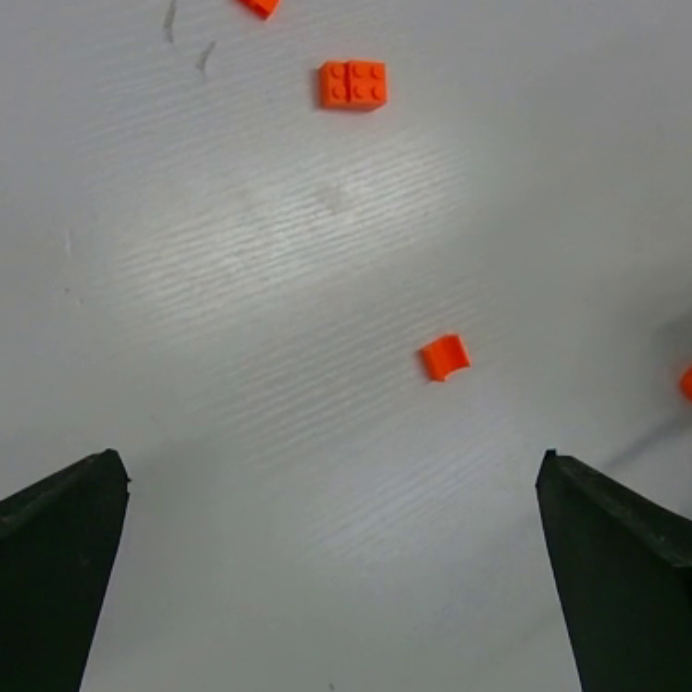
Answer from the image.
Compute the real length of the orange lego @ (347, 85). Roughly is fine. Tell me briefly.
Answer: Around 1 inch long.
